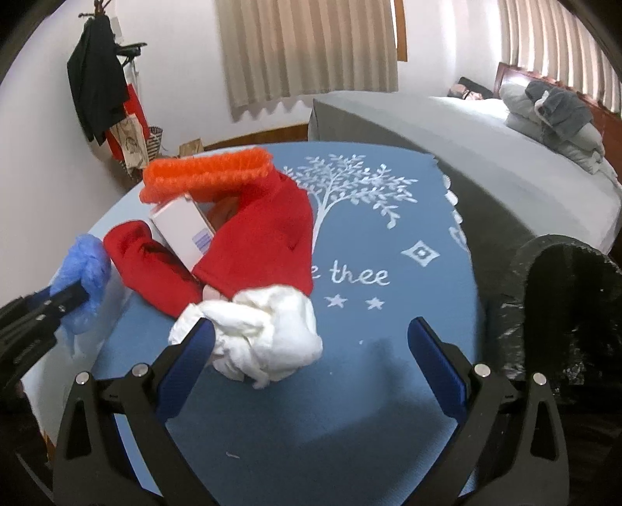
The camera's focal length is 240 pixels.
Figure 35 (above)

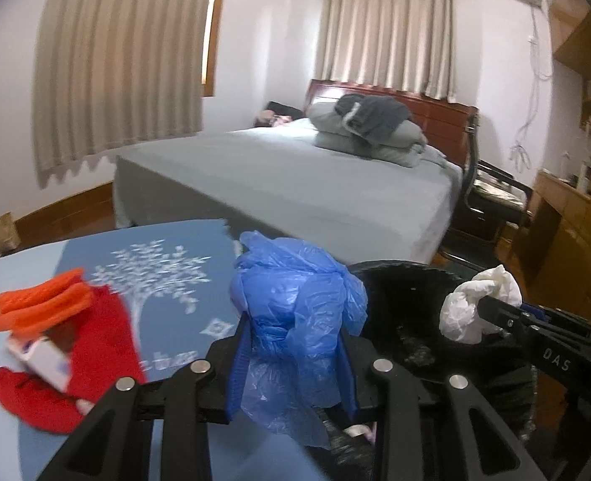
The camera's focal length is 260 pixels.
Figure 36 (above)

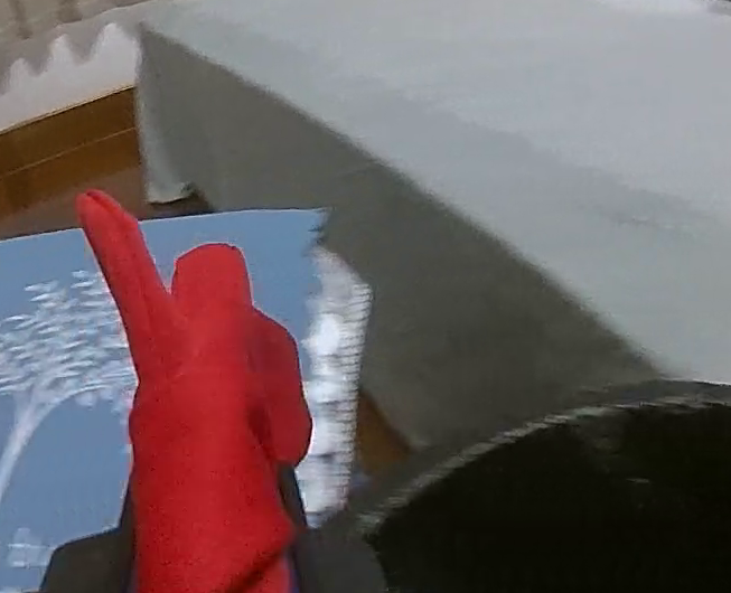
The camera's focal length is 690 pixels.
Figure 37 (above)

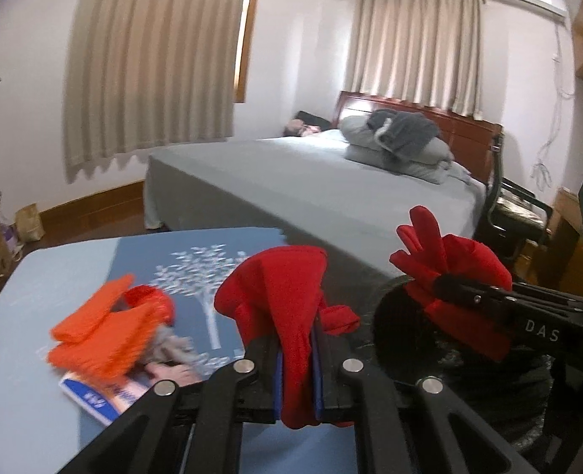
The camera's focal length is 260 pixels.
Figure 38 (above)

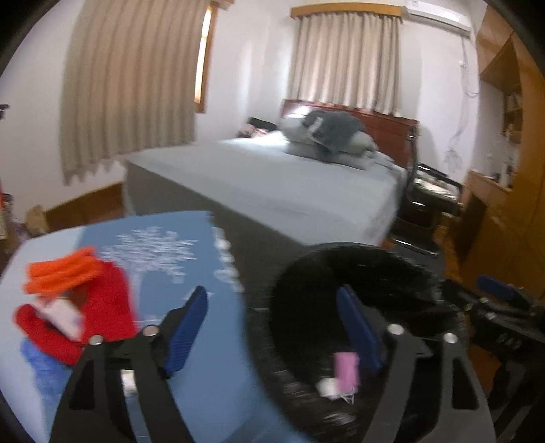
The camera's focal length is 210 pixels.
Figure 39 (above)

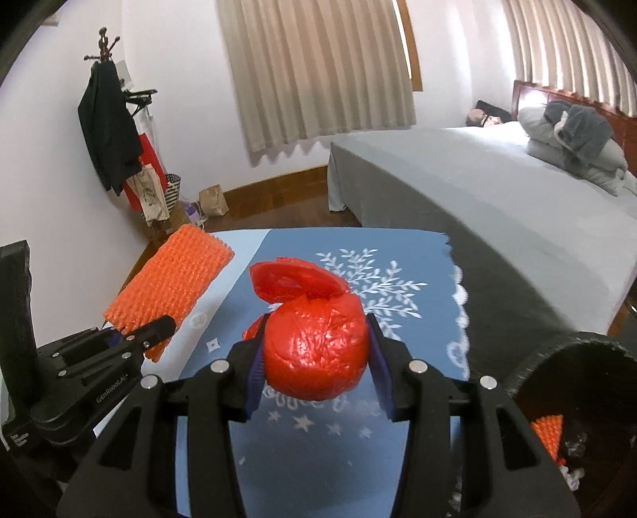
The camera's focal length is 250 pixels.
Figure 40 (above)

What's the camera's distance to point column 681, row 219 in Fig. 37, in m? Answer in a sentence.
Looking through the camera, point column 681, row 219 in Fig. 37 is about 0.516 m away.
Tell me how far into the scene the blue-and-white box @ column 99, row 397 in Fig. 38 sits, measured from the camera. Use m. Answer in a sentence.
The blue-and-white box @ column 99, row 397 in Fig. 38 appears at a camera distance of 0.149 m.
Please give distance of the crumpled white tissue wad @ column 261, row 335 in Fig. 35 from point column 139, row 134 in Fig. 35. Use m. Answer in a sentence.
Between the crumpled white tissue wad @ column 261, row 335 in Fig. 35 and point column 139, row 134 in Fig. 35, the distance is 1.539 m.
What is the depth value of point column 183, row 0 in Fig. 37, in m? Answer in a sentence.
The distance between the camera and point column 183, row 0 in Fig. 37 comes out to 1.548 m.
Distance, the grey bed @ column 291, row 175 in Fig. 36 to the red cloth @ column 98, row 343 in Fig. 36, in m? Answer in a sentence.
The 3D distance between the grey bed @ column 291, row 175 in Fig. 36 and the red cloth @ column 98, row 343 in Fig. 36 comes to 0.837 m.
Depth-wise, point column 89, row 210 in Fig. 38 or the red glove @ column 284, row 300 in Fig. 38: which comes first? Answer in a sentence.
Measured from the camera, the closer of point column 89, row 210 in Fig. 38 and the red glove @ column 284, row 300 in Fig. 38 is the red glove @ column 284, row 300 in Fig. 38.
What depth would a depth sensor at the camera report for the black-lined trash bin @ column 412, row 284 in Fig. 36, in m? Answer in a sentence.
The black-lined trash bin @ column 412, row 284 in Fig. 36 is at a depth of 0.364 m.
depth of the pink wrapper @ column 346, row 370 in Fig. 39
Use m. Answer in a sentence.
The range from the camera to the pink wrapper @ column 346, row 370 in Fig. 39 is 0.306 m.
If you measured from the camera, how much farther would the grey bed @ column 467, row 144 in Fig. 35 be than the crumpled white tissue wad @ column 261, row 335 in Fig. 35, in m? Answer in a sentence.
Depth-wise, the grey bed @ column 467, row 144 in Fig. 35 exceeds the crumpled white tissue wad @ column 261, row 335 in Fig. 35 by 0.423 m.
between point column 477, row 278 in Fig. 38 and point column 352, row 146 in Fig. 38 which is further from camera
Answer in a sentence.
Between point column 477, row 278 in Fig. 38 and point column 352, row 146 in Fig. 38, the more distant from the lens is point column 352, row 146 in Fig. 38.
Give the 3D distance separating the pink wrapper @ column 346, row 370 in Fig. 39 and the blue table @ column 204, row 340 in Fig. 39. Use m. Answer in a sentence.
The pink wrapper @ column 346, row 370 in Fig. 39 and the blue table @ column 204, row 340 in Fig. 39 are 0.269 m apart.
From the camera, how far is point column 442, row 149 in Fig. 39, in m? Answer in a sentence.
The estimated depth of point column 442, row 149 in Fig. 39 from the camera is 1.571 m.
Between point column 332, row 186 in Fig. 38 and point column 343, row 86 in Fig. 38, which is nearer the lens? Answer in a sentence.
When point column 343, row 86 in Fig. 38 and point column 332, row 186 in Fig. 38 are compared by distance to the camera, the closer is point column 332, row 186 in Fig. 38.
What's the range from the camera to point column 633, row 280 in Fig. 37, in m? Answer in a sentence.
The range from the camera to point column 633, row 280 in Fig. 37 is 0.497 m.
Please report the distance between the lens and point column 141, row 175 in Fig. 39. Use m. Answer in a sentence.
Point column 141, row 175 in Fig. 39 is at a depth of 1.147 m.
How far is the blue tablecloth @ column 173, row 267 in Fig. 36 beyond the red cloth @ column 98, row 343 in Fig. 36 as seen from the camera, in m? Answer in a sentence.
The depth of the blue tablecloth @ column 173, row 267 in Fig. 36 exceeds that of the red cloth @ column 98, row 343 in Fig. 36 by 0.176 m.
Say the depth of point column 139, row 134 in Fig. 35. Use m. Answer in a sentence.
Point column 139, row 134 in Fig. 35 has a depth from the camera of 0.997 m.
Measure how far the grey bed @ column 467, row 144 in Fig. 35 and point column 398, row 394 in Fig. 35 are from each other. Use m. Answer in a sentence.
Going straight from the grey bed @ column 467, row 144 in Fig. 35 to point column 398, row 394 in Fig. 35 covers 0.702 m.
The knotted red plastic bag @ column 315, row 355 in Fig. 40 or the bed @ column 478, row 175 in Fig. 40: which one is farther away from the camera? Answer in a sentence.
Comparing the bed @ column 478, row 175 in Fig. 40 and the knotted red plastic bag @ column 315, row 355 in Fig. 40, the more distant object is the bed.
